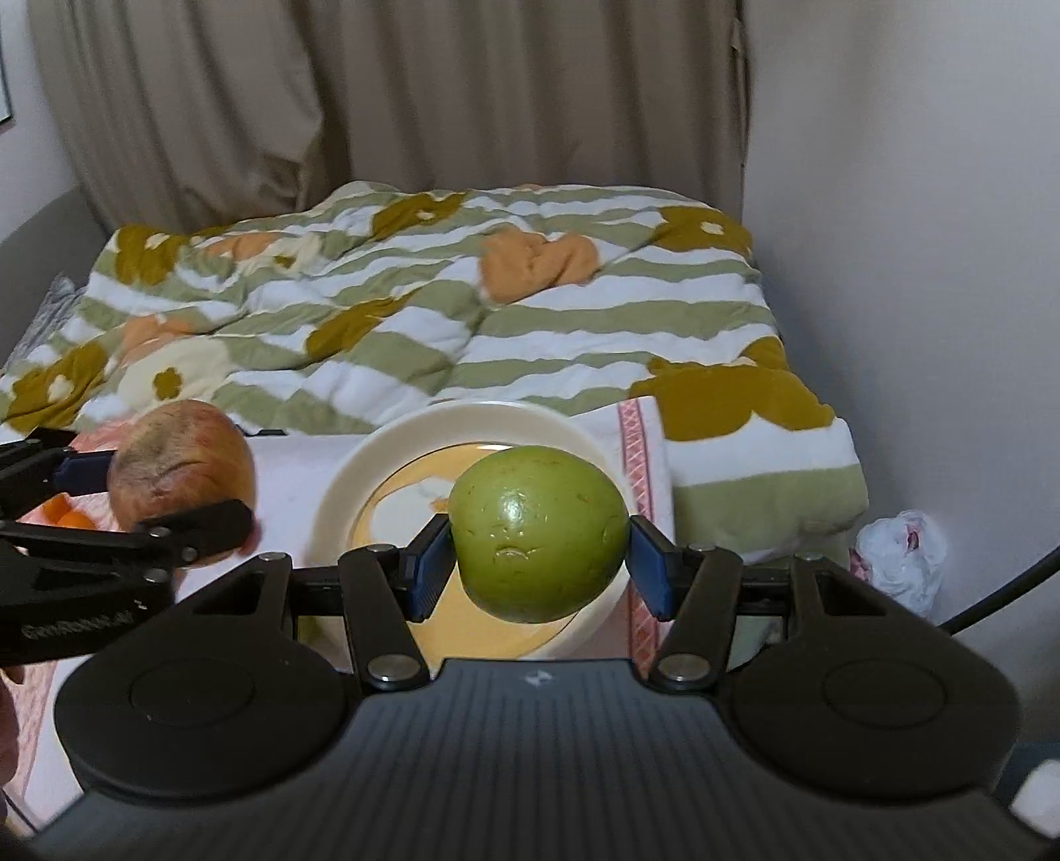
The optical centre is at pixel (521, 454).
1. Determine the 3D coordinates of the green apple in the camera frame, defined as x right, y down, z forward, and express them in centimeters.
[0.1, 2.7, 11.7]
